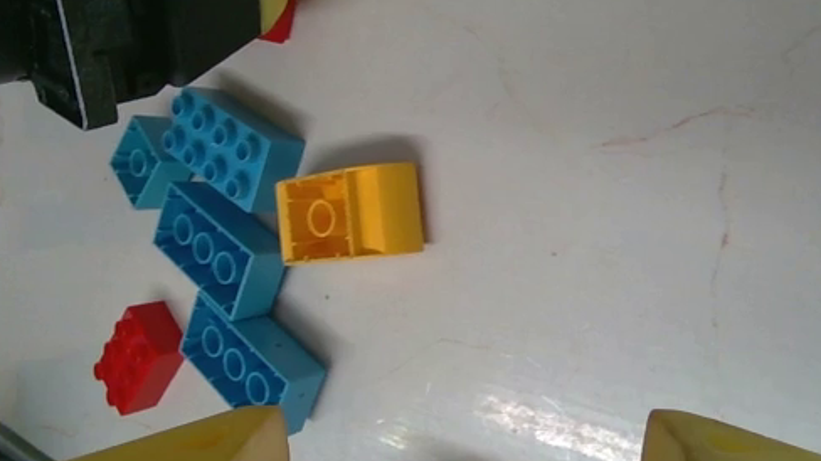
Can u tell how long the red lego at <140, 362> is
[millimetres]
Approximately 52 mm.
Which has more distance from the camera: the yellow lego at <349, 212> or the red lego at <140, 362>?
The red lego.
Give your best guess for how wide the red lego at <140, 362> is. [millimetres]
Approximately 35 mm.
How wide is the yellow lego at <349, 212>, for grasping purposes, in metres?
Approximately 0.031 m.
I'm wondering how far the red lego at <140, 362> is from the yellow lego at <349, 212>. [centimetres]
Approximately 15.8 cm.
